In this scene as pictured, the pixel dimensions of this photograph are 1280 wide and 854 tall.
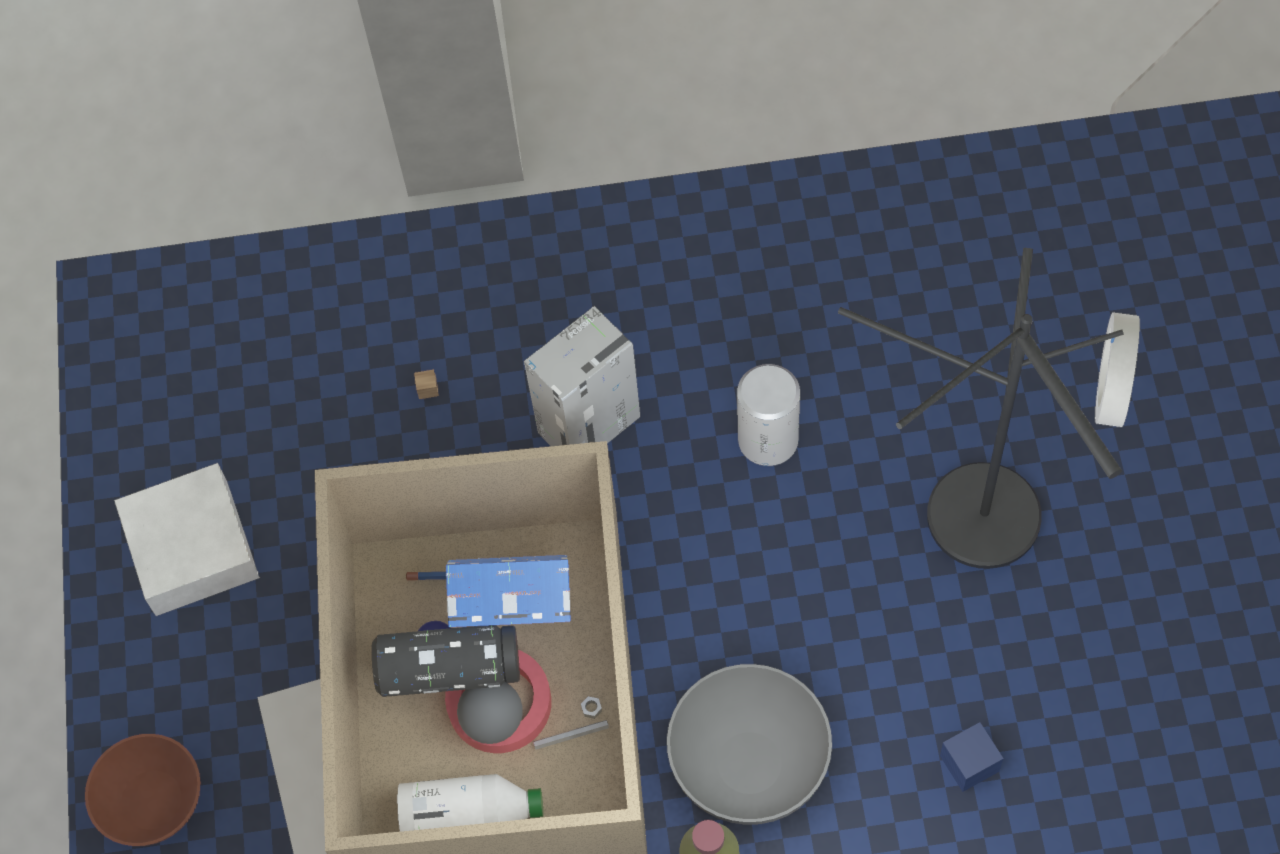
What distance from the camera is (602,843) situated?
221.3 centimetres

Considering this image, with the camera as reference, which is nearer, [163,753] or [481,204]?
[163,753]

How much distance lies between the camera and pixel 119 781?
7.751ft

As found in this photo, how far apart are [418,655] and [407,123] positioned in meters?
1.50

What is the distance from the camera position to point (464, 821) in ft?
7.45

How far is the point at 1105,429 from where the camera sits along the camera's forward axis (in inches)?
98.36

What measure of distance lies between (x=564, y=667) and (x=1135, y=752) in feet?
1.96

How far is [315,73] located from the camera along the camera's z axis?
12.788 ft

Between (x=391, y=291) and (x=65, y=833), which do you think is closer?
(x=391, y=291)

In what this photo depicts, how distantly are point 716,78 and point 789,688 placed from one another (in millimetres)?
1750

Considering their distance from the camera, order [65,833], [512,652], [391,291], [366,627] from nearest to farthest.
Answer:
[512,652], [366,627], [391,291], [65,833]

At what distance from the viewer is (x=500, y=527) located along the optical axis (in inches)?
97.31

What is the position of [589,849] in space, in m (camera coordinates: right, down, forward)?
(-0.049, 0.413, 2.227)

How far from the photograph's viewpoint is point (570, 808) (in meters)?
2.33

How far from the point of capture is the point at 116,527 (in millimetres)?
2502

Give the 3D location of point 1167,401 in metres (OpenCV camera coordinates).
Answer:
(0.581, -0.028, 2.510)

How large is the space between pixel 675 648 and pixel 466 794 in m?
0.28

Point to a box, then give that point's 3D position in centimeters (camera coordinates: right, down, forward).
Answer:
(584, 383), at (-5.8, -4.5, 236.3)
